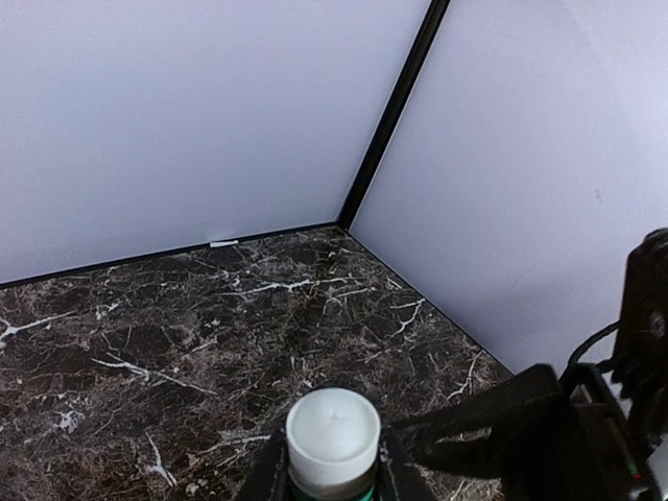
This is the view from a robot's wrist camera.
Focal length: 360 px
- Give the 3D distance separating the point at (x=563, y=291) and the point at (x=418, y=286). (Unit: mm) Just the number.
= 358
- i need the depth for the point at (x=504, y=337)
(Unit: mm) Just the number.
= 728
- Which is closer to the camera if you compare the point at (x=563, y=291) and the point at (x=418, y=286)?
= point at (x=563, y=291)
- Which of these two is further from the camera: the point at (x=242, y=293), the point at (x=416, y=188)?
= point at (x=416, y=188)
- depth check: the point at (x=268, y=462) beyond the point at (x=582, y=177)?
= no
